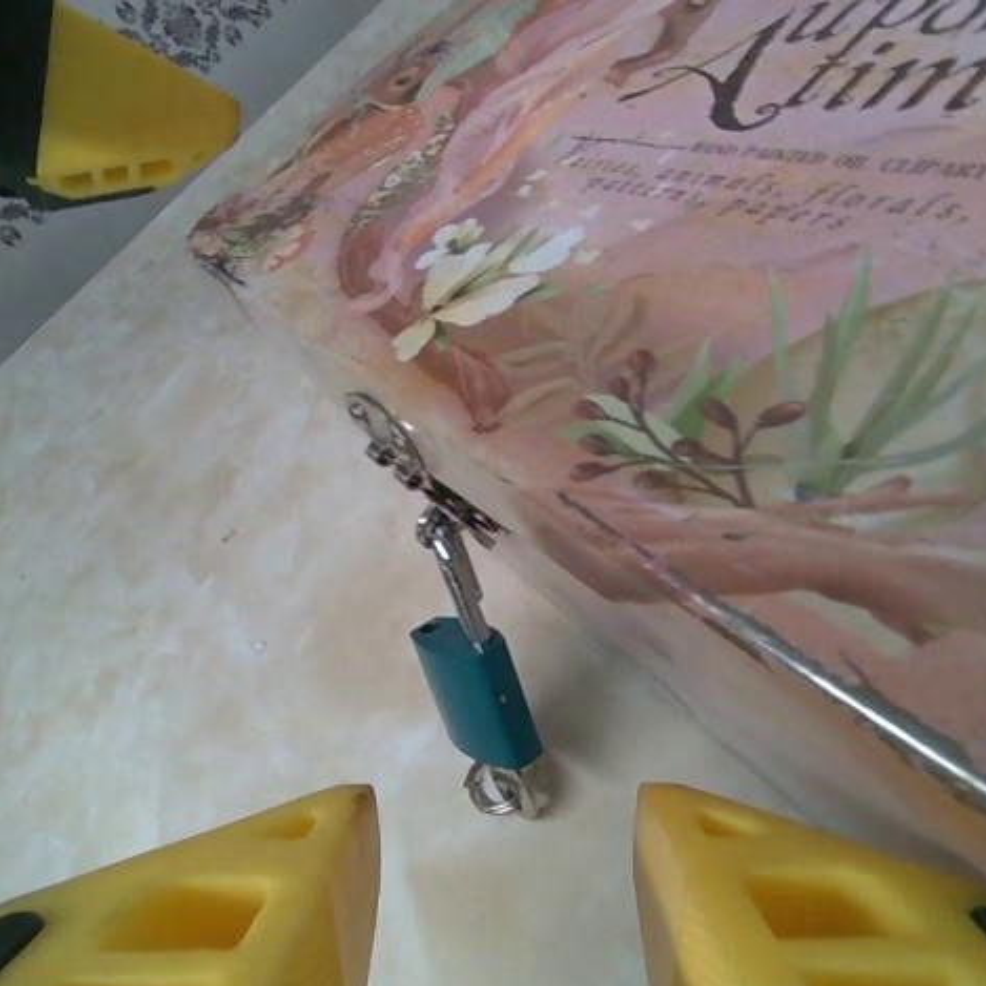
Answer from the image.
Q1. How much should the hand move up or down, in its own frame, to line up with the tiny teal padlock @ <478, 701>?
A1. It's 20 millimeters down in the gripper's frame.

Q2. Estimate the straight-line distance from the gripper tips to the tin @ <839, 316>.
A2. It measures 66 millimeters.

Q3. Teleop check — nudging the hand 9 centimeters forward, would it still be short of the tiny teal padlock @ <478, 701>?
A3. no

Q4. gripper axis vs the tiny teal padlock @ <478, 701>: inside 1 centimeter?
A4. no

